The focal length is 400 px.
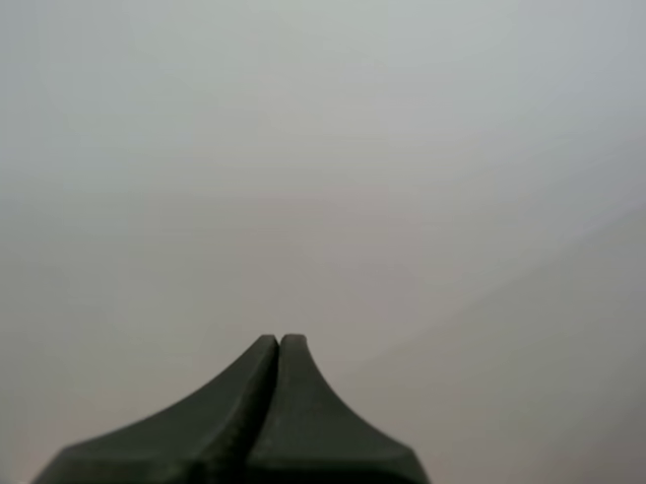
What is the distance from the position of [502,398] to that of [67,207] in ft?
1.954

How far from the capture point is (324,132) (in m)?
0.407

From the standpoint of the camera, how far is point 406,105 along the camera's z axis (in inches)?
15.23

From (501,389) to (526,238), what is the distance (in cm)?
20.5

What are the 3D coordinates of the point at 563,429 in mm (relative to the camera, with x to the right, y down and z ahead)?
(313, 245, 504)

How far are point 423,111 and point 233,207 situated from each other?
22.9 centimetres

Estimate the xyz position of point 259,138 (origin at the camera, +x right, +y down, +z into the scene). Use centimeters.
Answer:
(-6.7, -11.0, 41.8)

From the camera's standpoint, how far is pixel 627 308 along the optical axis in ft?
1.414

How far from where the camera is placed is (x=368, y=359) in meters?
0.504

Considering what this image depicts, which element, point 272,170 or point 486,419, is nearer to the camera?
point 272,170

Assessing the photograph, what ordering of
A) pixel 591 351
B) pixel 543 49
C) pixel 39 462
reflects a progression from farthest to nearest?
1. pixel 39 462
2. pixel 591 351
3. pixel 543 49

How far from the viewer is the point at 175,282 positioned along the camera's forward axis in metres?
0.500

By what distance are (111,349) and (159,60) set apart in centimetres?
39.8

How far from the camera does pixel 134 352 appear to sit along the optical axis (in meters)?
0.554

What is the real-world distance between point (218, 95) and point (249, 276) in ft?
0.682

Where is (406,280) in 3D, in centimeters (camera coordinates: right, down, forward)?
(9.7, 4.5, 45.5)

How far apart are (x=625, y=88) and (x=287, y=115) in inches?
12.46

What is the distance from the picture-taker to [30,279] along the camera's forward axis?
0.531m

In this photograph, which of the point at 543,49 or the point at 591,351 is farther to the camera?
the point at 591,351

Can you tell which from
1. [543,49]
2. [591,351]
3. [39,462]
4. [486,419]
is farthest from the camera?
[39,462]

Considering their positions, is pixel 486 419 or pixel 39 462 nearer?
pixel 486 419

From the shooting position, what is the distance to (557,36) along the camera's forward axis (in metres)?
0.349

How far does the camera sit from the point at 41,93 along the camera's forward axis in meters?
0.435
